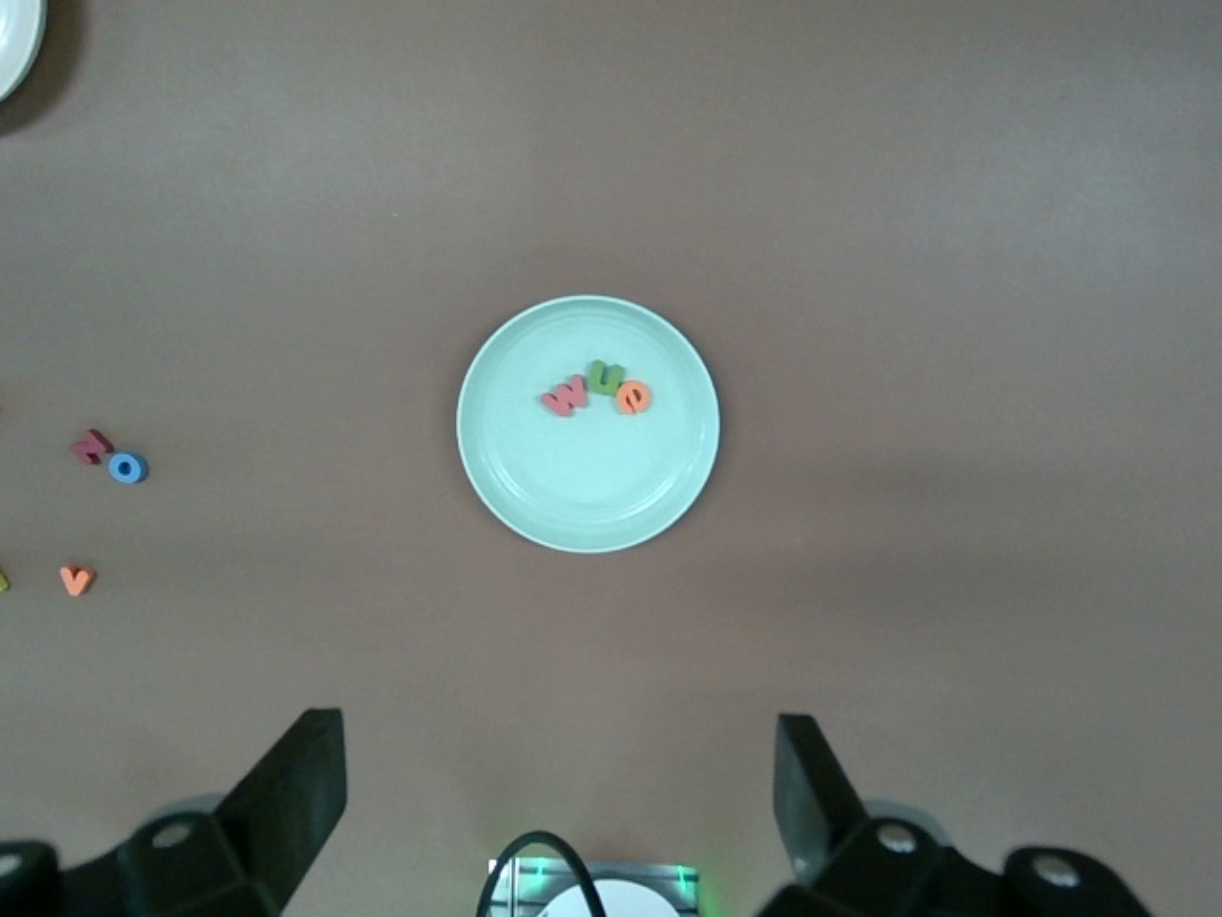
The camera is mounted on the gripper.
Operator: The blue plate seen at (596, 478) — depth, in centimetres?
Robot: It's about 59.0 cm away.
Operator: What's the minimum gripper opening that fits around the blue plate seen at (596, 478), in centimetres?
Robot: Approximately 19.8 cm.
